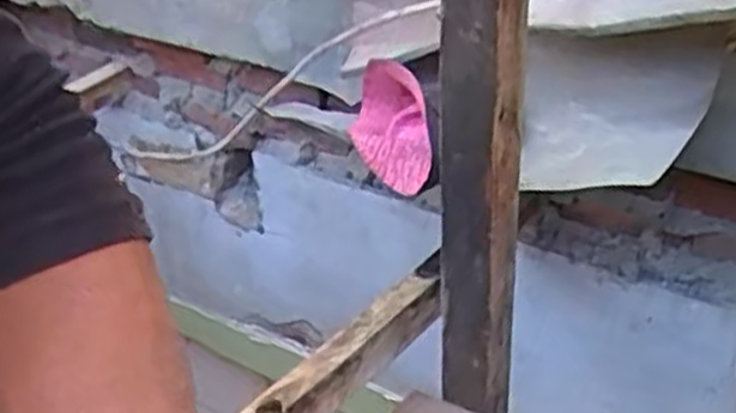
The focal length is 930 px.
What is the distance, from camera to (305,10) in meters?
1.378

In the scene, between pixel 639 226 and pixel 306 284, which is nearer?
pixel 639 226

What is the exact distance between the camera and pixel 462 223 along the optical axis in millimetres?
927

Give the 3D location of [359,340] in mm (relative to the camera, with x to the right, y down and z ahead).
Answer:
(-10, 153, 1050)

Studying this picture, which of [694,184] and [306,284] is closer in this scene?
[694,184]

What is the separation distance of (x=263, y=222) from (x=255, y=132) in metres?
0.170

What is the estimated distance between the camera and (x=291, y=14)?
4.574 ft

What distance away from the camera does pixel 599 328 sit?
4.304 ft

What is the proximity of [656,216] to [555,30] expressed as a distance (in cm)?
34.8

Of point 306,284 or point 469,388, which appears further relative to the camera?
point 306,284

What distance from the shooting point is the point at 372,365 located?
111.2cm

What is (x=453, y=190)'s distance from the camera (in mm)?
920

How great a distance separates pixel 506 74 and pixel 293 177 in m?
0.794

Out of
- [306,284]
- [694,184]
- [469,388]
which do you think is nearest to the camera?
[469,388]

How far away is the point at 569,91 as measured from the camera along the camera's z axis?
1.075 meters

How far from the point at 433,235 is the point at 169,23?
22.66 inches

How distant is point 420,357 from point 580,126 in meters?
0.641

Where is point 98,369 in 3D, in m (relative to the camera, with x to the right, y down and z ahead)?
(-0.082, 0.050, 0.280)

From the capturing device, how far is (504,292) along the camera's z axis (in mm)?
980

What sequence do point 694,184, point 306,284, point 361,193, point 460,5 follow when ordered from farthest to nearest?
point 306,284
point 361,193
point 694,184
point 460,5

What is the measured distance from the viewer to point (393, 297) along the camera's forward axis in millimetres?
1109

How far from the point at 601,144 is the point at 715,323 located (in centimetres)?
32.6

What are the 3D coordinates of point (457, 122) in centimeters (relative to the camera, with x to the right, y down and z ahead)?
(8.2, -7.6, 85.2)
